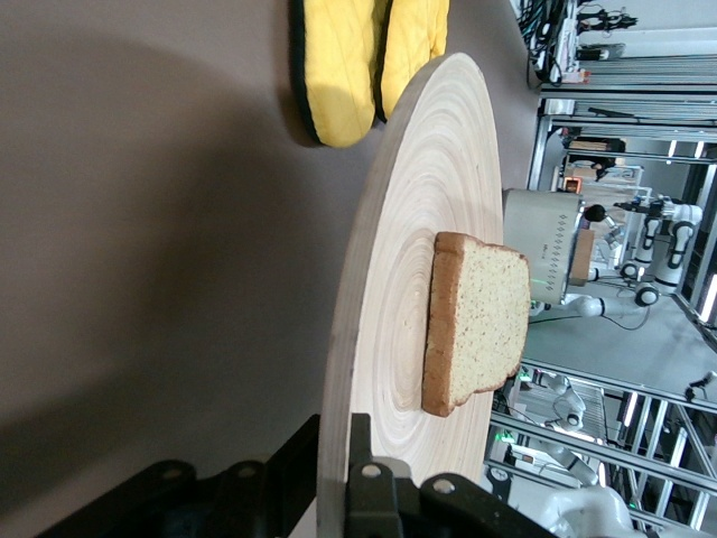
Prompt: Which one is more in the foreground, the spot at pixel [197, 419] or the spot at pixel [350, 280]?
Response: The spot at pixel [350, 280]

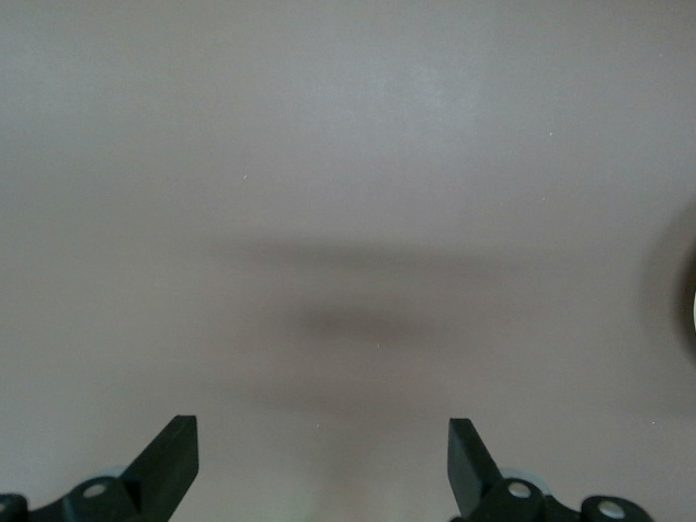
Prompt: Which one is more in the foreground, the spot at pixel [597, 14] or the spot at pixel [319, 439]?
Response: The spot at pixel [597, 14]

